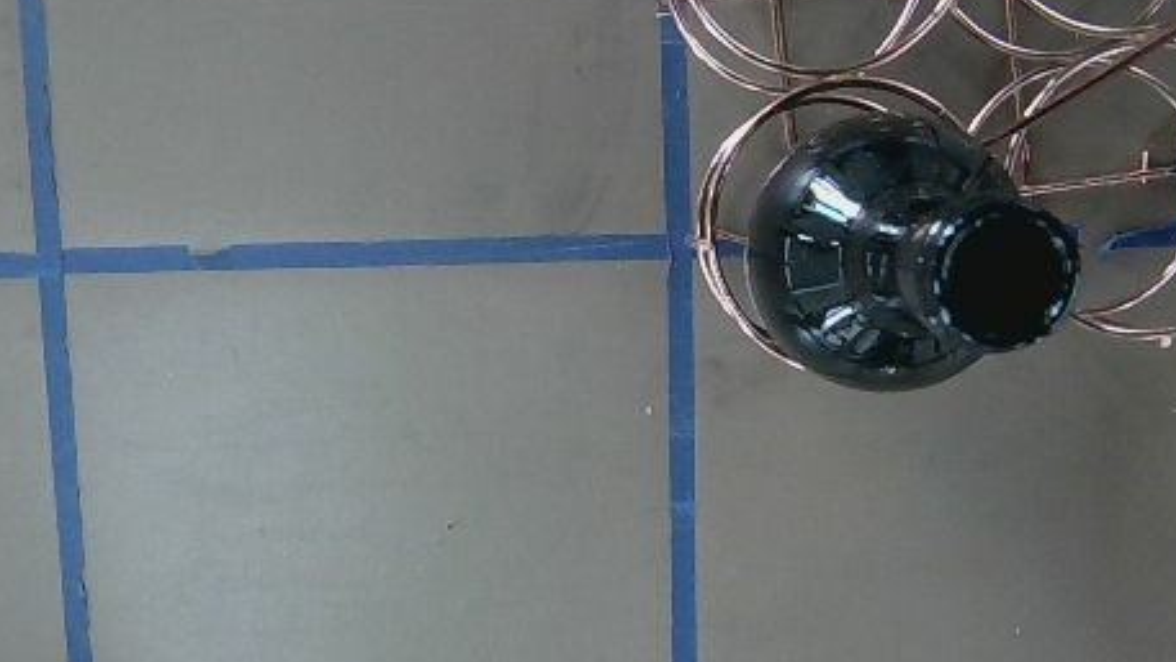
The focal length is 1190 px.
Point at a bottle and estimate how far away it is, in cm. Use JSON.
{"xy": [899, 256], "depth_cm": 23.9}
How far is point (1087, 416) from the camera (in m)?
0.467
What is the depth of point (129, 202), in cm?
45.9
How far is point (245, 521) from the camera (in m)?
0.474
